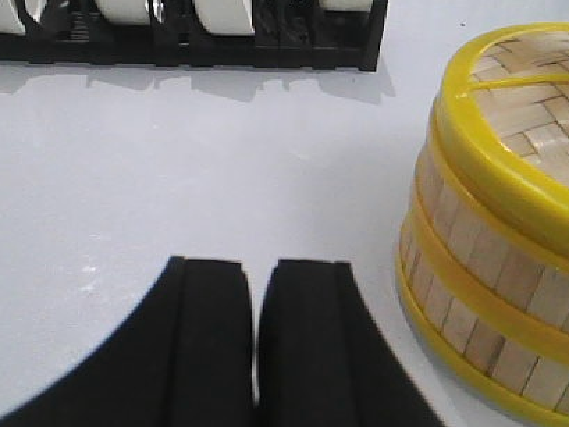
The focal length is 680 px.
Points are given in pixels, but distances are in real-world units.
how far point (x=234, y=392) from point (x=477, y=43)
Answer: 14.9 in
Can you tell how far point (x=146, y=209) is from the camera?
Answer: 19.7 in
Give the depth of point (x=477, y=43) relative to the camera.
Answer: 16.5 in
If I'm looking through this camera, how far away is point (x=93, y=141)?
Answer: 21.9 in
How much farther into the scene does point (x=271, y=192) lie than point (x=543, y=150)?
Answer: 7.5 in
closer to camera: point (x=489, y=25) or point (x=234, y=392)?
Answer: Point (x=234, y=392)
